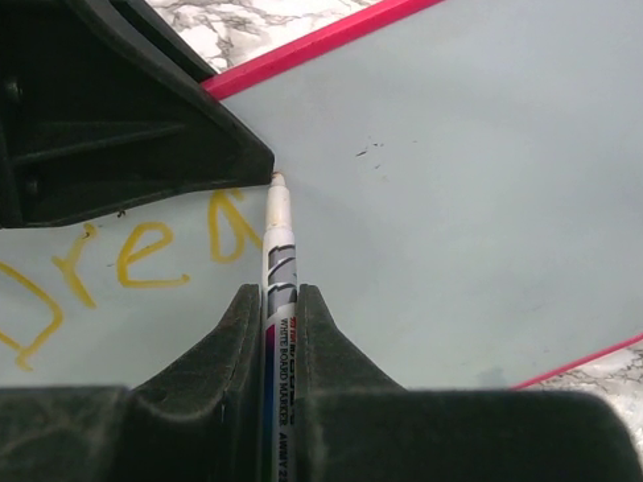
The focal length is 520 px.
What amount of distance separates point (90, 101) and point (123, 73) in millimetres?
12

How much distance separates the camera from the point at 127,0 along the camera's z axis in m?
0.138

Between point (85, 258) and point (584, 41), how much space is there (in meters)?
0.191

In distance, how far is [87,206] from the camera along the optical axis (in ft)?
0.490

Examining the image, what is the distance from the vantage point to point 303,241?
0.207 m

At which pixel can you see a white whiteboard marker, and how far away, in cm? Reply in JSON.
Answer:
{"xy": [279, 268], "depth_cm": 14.6}

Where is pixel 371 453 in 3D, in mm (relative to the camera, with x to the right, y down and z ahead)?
(3, 13, 33)

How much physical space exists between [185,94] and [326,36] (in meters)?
0.045

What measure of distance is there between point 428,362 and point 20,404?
0.916ft

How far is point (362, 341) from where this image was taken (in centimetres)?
26.4

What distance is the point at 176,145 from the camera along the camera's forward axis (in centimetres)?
15.5

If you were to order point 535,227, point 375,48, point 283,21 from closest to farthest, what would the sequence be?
1. point 375,48
2. point 535,227
3. point 283,21

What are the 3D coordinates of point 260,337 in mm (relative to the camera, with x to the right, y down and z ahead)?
(-12, 20, 106)

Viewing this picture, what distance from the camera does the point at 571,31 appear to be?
17.2cm

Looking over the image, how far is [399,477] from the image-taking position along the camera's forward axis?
0.032 m

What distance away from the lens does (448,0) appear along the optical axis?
0.154m

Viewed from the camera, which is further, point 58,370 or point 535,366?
point 535,366

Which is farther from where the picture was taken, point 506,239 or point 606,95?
point 506,239
